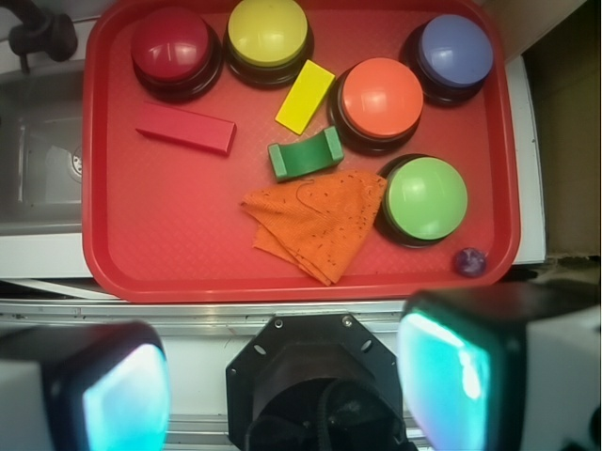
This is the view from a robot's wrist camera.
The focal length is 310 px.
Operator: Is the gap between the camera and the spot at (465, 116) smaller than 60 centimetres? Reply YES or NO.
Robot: YES.
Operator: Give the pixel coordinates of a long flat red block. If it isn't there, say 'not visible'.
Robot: (186, 128)
